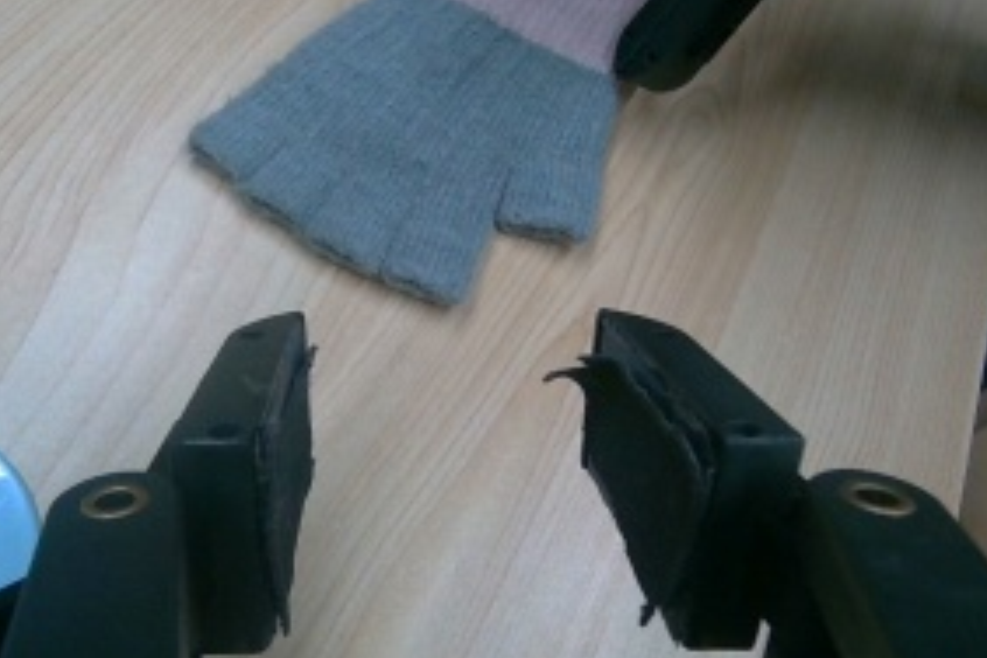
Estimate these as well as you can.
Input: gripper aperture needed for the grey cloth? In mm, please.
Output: 110 millimetres.
